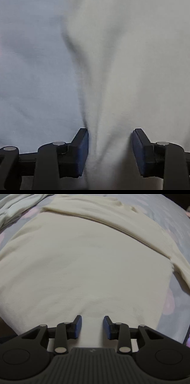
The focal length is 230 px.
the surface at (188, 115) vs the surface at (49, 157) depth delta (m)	0.083
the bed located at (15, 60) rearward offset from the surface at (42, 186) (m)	0.088
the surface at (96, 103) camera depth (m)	0.161
